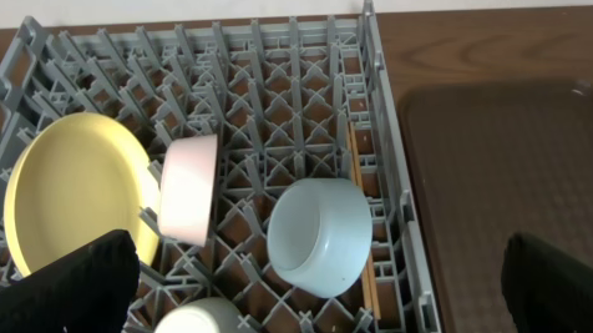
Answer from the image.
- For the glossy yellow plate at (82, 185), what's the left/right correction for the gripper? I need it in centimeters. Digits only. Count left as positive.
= 23.1
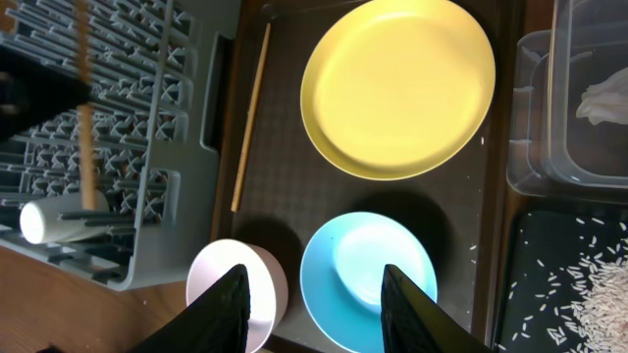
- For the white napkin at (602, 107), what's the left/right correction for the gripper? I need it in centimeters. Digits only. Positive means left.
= -20.0
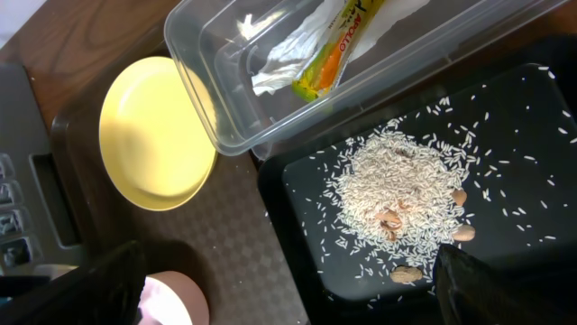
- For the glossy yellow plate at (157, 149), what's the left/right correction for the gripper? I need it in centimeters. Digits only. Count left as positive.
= 16.6
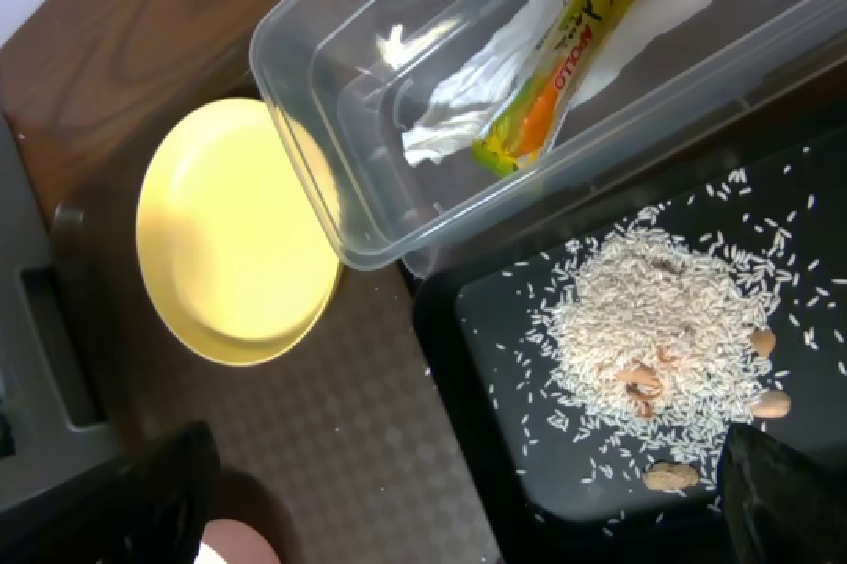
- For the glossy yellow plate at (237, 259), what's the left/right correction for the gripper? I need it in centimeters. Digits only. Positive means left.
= 16.6
